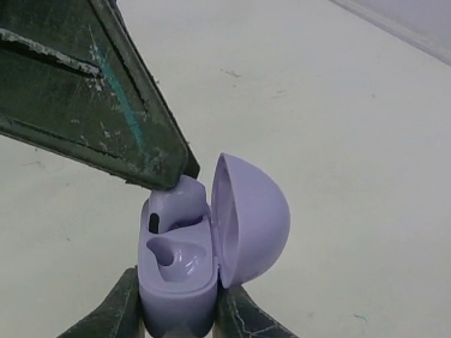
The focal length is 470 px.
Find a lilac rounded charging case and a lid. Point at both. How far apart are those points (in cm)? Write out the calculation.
Lilac rounded charging case: pixel (196, 246), depth ≈ 12.3 cm
Lid: pixel (250, 207), depth ≈ 11.2 cm
Difference across the image ≈ 1.6 cm
Depth difference = 12.3 - 11.2 = 1.1 cm
Distance = sqrt(difference across the image^2 + depth difference^2) = sqrt(1.6^2 + 1.1^2) = 1.9 cm
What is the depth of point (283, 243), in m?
0.116
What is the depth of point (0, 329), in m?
0.344
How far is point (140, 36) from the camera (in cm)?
64.2
